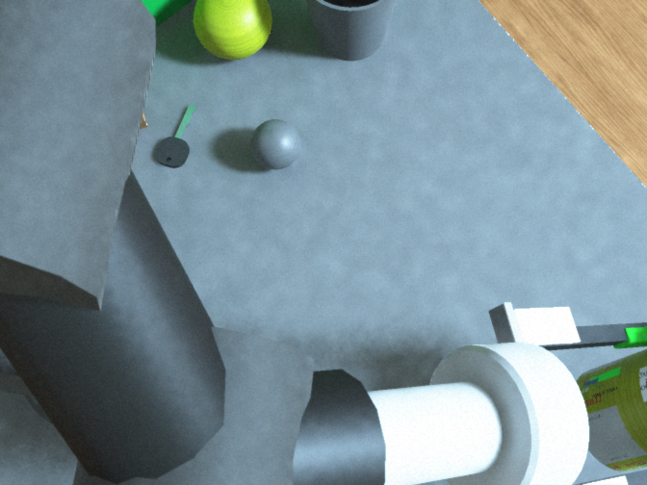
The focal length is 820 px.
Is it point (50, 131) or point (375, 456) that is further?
point (375, 456)

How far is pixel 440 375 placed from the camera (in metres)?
0.417

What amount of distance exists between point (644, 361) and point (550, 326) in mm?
82

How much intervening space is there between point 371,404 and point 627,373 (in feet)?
0.742

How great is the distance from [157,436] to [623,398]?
319 mm

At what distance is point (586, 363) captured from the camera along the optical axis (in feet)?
1.976

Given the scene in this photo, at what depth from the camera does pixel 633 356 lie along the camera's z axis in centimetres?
50.2

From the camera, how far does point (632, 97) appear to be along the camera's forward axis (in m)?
1.479

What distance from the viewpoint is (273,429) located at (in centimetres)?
29.3

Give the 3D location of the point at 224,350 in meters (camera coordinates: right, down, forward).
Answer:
(-0.035, 0.039, 0.289)

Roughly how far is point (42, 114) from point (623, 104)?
4.646ft

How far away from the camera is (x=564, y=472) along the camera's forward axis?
38.0cm

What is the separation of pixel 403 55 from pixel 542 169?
15.1cm

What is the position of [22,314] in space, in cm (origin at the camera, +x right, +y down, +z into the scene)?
(-9.0, 2.1, 24.0)

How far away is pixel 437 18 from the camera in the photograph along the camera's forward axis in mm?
705

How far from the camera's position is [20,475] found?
0.584 m

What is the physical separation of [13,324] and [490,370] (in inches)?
8.96

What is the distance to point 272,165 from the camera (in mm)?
636

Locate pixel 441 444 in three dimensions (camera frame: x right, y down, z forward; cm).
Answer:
(5.1, 8.8, 35.7)
